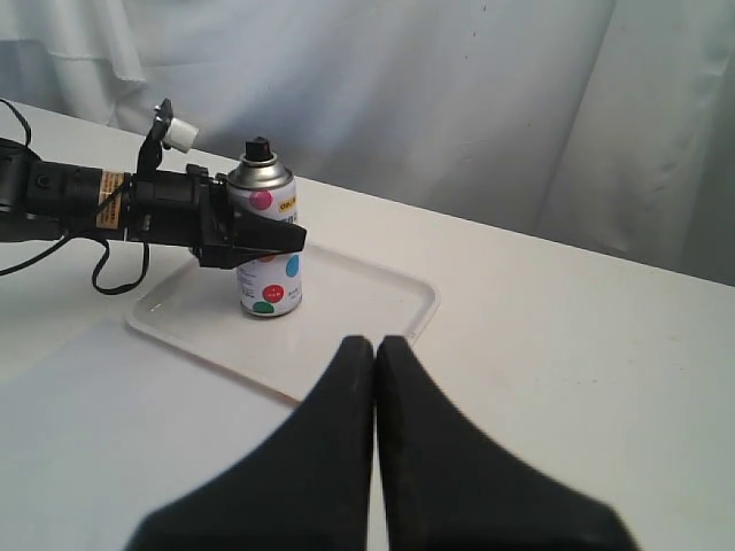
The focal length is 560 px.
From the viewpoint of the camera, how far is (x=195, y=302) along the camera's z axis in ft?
1.834

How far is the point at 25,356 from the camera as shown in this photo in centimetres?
49.5

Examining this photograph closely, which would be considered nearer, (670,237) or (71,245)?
(71,245)

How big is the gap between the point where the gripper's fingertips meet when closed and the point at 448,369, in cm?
39.3

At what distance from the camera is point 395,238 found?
66.9 cm

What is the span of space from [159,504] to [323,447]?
37.2 cm

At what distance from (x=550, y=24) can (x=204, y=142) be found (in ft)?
1.996

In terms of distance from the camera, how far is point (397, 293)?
0.582 meters

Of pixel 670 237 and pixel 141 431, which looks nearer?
pixel 141 431

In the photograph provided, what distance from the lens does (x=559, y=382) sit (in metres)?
0.491

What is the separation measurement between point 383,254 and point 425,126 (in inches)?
11.83

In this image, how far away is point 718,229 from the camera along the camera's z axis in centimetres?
79.2

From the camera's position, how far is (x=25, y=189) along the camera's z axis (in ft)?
1.313

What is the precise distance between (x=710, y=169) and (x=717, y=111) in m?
0.083

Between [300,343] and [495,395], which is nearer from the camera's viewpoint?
[495,395]

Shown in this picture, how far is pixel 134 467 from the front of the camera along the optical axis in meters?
0.410

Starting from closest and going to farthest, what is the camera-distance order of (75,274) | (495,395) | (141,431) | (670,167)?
(141,431) < (495,395) < (75,274) < (670,167)

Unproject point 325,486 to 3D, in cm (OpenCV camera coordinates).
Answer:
(-0.4, 2.6, 6.3)

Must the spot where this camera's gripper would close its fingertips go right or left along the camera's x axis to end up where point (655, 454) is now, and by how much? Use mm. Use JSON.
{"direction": "right", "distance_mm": 219}

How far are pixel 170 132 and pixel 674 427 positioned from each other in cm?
45.8

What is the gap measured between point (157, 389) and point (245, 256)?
130 mm

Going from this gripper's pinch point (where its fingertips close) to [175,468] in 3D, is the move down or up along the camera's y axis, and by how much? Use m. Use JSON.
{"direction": "down", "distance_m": 0.123}

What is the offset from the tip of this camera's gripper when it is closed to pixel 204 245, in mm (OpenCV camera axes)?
(-126, -38, 316)

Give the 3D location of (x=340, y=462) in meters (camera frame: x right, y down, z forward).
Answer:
(-0.003, 0.026, 0.069)

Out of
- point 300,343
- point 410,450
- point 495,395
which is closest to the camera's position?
point 410,450

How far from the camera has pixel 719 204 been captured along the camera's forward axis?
776 millimetres

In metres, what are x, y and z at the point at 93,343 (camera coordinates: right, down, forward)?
(-0.244, 0.083, 0.509)
